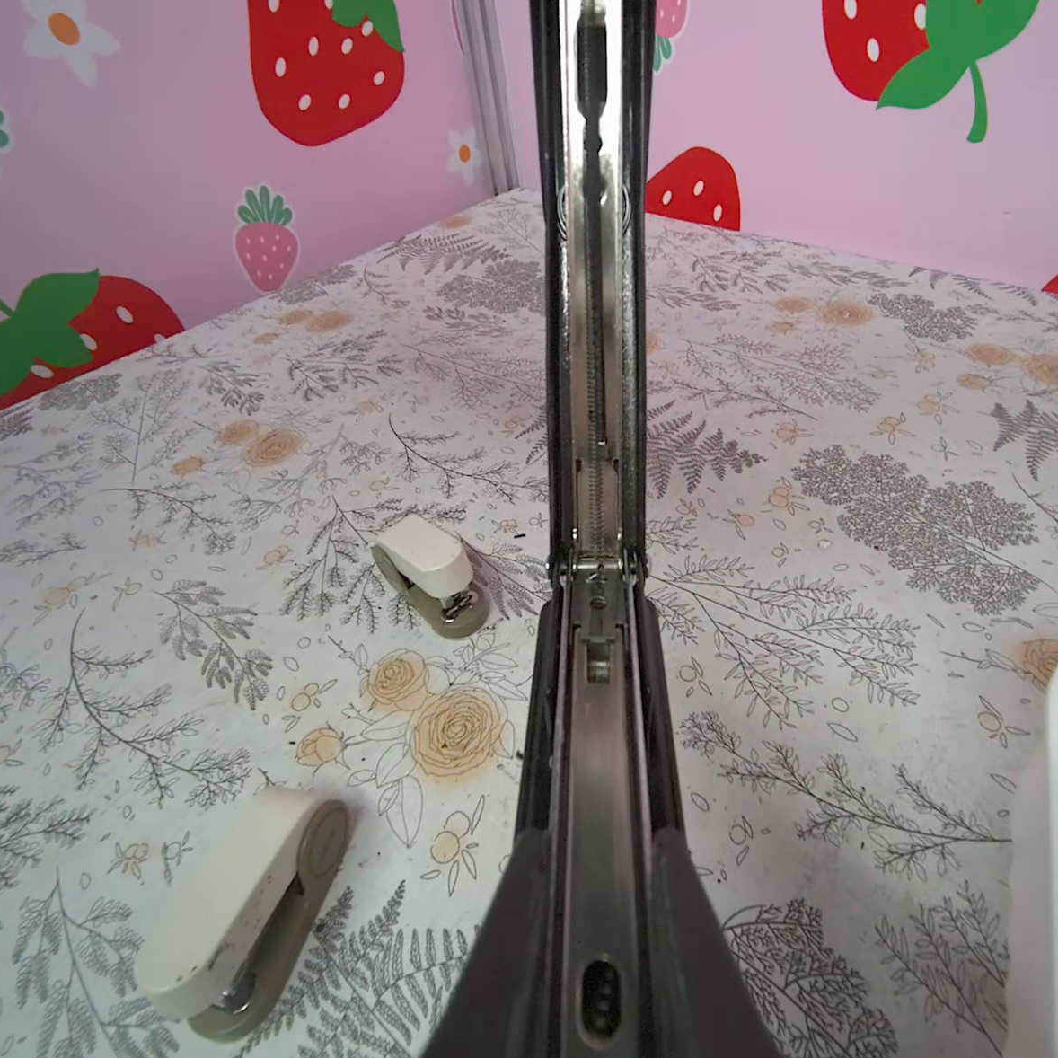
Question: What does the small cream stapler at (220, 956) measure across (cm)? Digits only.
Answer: 4.1

